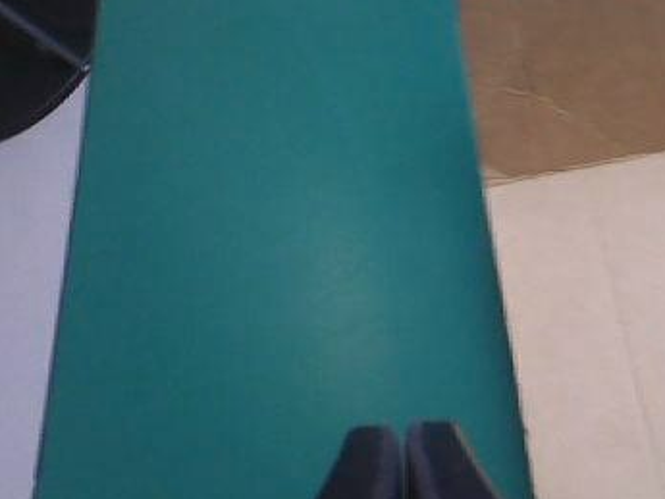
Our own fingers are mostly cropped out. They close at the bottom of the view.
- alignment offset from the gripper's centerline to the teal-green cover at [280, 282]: left: 5.5 centimetres; down: 11.7 centimetres
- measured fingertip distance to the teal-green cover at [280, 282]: 37.0 centimetres
